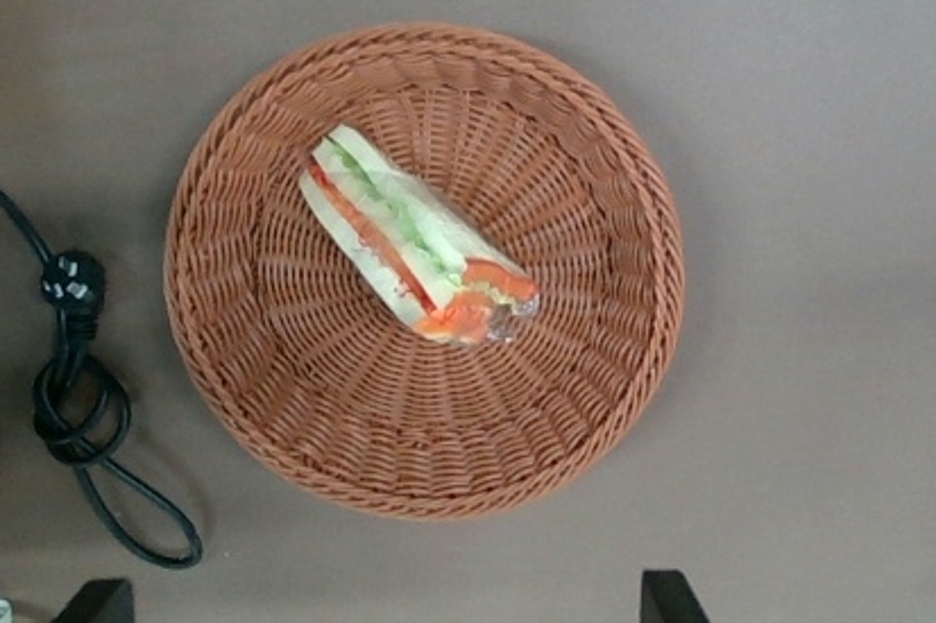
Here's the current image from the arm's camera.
Q1. Wider than 200 millimeters? I mean the basket. Reply YES or NO.
A1. YES

Q2. Who's farther from the camera here, the basket or the sandwich?
A2. the basket

